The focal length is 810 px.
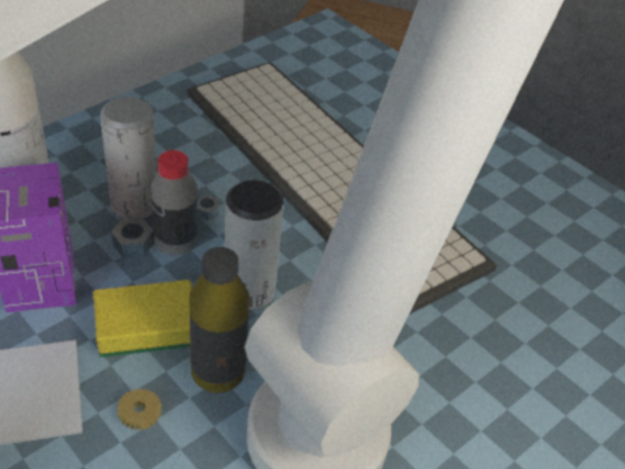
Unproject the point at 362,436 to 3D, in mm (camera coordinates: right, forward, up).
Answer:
(39, 627, -157)

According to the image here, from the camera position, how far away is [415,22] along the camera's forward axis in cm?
45.9

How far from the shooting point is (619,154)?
8.318 feet

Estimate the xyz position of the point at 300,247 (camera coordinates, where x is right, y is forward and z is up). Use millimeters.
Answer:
(-14, 877, -14)

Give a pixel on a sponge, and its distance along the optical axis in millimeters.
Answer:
(143, 318), 750 millimeters

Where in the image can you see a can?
(130, 156)

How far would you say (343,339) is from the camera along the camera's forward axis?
0.567 meters

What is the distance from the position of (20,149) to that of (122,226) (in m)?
0.138

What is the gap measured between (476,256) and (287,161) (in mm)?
244

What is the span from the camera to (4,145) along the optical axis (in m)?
0.748

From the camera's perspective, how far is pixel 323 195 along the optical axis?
0.914 metres

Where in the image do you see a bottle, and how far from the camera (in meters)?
(219, 323), 0.663 meters

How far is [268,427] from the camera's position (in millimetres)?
676

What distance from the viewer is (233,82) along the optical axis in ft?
3.451

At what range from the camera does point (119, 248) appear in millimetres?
837
